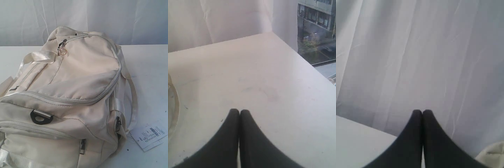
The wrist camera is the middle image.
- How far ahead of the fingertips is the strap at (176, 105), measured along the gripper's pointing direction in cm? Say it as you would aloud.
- twenty-seven centimetres
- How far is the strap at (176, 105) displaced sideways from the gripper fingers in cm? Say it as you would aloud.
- left fifteen centimetres
